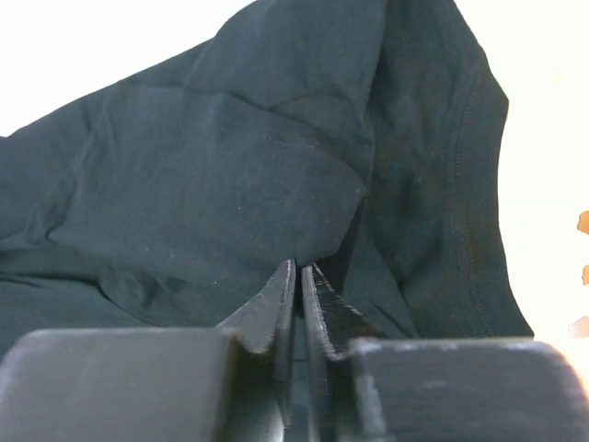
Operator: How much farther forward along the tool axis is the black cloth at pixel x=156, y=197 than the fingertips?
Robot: 2.7 inches.
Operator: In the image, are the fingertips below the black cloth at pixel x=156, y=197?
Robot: Yes.
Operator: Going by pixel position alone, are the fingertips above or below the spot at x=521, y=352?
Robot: Above.
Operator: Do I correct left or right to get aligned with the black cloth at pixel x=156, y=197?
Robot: Left.
